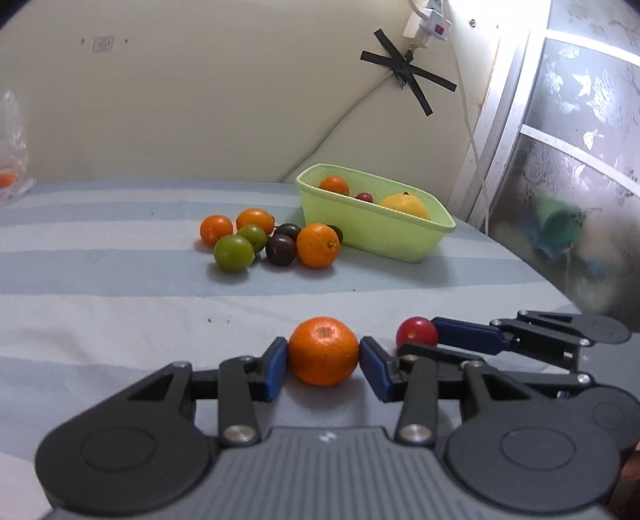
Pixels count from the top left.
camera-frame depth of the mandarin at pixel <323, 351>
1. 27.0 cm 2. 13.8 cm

2

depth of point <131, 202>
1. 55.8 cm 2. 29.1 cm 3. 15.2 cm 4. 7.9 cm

2

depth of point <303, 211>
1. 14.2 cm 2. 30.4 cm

2

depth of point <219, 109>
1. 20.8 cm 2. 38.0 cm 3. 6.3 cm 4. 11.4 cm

2

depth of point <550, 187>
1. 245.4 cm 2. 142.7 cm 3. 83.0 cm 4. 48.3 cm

4

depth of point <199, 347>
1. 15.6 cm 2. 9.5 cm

1

